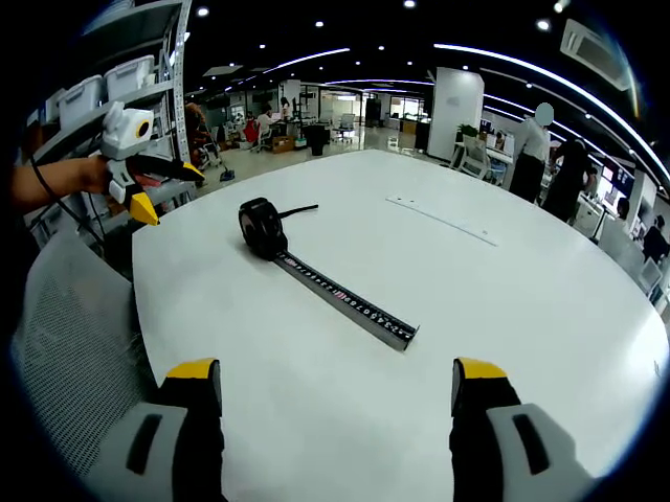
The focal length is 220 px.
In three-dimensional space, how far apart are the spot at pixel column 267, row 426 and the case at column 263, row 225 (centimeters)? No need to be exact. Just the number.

26

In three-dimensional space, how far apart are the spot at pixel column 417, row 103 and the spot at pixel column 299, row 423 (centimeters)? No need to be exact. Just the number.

666

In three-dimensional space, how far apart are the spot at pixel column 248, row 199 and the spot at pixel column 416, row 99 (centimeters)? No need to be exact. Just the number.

632

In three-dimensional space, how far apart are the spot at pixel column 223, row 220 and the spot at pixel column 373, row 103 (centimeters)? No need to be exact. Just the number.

644

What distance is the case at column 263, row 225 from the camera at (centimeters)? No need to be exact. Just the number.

30

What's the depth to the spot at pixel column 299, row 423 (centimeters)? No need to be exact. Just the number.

15

